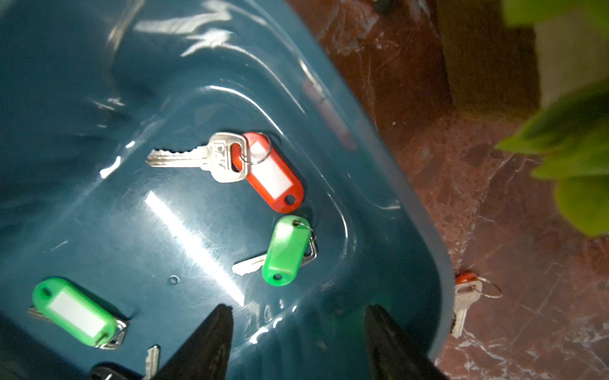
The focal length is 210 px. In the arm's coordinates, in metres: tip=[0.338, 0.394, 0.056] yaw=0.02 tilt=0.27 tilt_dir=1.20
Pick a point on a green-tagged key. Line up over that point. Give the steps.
Green-tagged key: at (287, 250)
Where the gripper would land: (293, 269)
Gap right in the image ~ -0.004 m
Gap up in the image ~ 0.011 m
Image right, in the arm's axes = (cos(yaw), sin(yaw)) = (cos(0.02), sin(0.02)) = (1.000, 0.020)
Image up, in the arm's axes = (-sin(yaw), cos(yaw)) = (-0.020, 1.000)
Move = gap right * image right + gap up * image up = -0.004 * (1.000, 0.020) + 0.011 * (-0.020, 1.000) = (-0.004, 0.011) m
New position = tip + move = (0.338, 0.394) + (-0.004, 0.011) = (0.334, 0.405) m
Distance to move = sqrt((-0.004)**2 + 0.011**2) = 0.012 m
Lined up to begin with (within 0.02 m)? 0.012 < 0.02, so yes
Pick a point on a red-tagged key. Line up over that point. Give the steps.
Red-tagged key: at (274, 170)
Where the gripper would land: (293, 269)
Gap right in the image ~ -0.011 m
Gap up in the image ~ 0.054 m
Image right, in the arm's axes = (cos(yaw), sin(yaw)) = (cos(0.02), sin(0.02)) = (1.000, 0.020)
Image up, in the arm's axes = (-sin(yaw), cos(yaw)) = (-0.020, 1.000)
Move = gap right * image right + gap up * image up = -0.011 * (1.000, 0.020) + 0.054 * (-0.020, 1.000) = (-0.012, 0.054) m
New position = tip + move = (0.338, 0.394) + (-0.012, 0.054) = (0.326, 0.448) m
Distance to move = sqrt((-0.012)**2 + 0.054**2) = 0.055 m
Lined up to begin with (within 0.02 m)? 0.055 >= 0.02, so no
